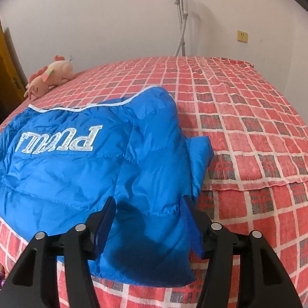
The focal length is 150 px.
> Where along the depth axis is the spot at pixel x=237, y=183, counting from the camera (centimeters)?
17.2 centimeters
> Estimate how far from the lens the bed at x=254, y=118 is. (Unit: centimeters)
25.7 centimeters
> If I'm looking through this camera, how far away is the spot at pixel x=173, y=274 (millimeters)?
86 millimeters
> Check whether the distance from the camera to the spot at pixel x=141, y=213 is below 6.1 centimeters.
no
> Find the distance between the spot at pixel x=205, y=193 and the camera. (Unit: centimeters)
17.1 centimeters
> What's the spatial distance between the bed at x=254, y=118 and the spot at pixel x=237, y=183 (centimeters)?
18.0 centimeters
